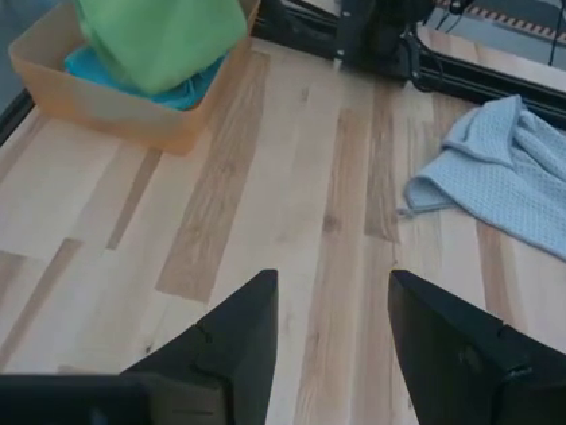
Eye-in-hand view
> Length of the straight line joining the surface at <367, 115> and the surface at <466, 281> (centimetres)? Digits only.
25
> Could you estimate how far the surface at <72, 34> is from the camera (centimetres)? Digits only.
49
> depth from camera for the surface at <466, 281>
(in centimetres) Digits only.
44
> What is the distance between the camera and the surface at <143, 248> (centimetres)? Digits only.
39
> Which is farther from the spot the photo was taken from, the surface at <367, 115> or the surface at <332, 383>?
surface at <367, 115>
